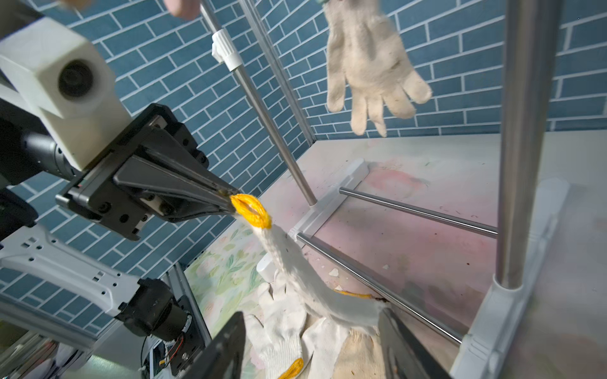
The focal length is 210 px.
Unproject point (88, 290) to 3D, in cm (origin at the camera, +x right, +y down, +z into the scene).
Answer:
(-38.4, 15.3, 37.4)

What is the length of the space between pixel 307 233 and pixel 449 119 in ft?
1.56

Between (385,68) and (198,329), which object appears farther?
(198,329)

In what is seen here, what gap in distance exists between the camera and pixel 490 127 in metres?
0.52

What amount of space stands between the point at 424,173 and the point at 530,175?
0.37 meters

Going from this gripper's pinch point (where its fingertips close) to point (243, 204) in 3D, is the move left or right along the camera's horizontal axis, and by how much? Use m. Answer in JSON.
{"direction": "left", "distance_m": 0.046}

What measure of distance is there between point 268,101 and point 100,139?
78.2 cm

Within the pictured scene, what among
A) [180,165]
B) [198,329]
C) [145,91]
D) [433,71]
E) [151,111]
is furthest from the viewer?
[145,91]

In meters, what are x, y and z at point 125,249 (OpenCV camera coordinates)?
(-0.555, 0.153, 0.650)

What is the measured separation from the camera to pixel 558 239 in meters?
0.29

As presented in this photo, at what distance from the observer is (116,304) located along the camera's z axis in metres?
0.39

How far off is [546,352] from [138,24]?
1012mm

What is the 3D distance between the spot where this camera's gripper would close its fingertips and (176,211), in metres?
0.15

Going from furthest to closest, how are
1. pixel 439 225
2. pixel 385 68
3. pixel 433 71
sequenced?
pixel 433 71, pixel 439 225, pixel 385 68

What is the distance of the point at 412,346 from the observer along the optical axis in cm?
7.0

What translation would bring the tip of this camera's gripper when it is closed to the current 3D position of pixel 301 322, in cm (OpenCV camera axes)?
(-1.0, 15.6, 27.9)

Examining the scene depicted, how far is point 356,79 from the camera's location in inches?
9.86

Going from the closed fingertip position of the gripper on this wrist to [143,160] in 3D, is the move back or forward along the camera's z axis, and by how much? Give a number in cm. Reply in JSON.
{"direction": "forward", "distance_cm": 5.9}

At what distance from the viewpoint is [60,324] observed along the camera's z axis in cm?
58.2

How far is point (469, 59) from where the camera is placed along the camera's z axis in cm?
46.7

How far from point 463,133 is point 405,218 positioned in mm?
329

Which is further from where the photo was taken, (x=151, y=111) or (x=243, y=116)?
(x=243, y=116)

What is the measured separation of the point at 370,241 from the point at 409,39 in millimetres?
463

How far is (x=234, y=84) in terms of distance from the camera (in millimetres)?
776

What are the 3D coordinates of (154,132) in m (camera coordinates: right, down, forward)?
(-0.119, -0.047, 0.166)

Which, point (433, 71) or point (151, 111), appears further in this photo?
point (433, 71)

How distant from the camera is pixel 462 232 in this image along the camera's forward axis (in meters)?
0.36
